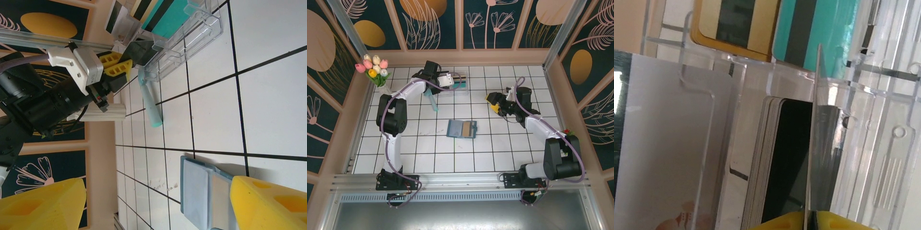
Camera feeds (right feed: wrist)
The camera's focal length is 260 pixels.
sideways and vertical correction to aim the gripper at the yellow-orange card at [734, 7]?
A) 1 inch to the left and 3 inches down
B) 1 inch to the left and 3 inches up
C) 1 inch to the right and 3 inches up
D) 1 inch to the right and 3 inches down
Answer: B) 1 inch to the left and 3 inches up
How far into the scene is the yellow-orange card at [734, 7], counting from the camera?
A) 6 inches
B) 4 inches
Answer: B) 4 inches
